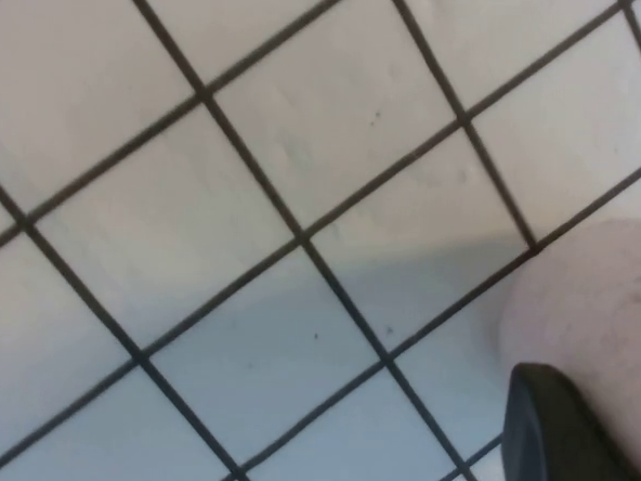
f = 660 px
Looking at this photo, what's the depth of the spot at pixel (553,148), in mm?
Estimated at 206 mm.

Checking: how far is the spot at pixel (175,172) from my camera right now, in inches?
Close to 7.1 in.

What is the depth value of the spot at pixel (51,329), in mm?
I'd say 181 mm.

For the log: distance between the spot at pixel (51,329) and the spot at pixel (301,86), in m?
Estimated: 0.096 m.

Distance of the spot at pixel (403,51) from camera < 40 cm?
yes

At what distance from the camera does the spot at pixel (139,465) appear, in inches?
7.6 in or so.

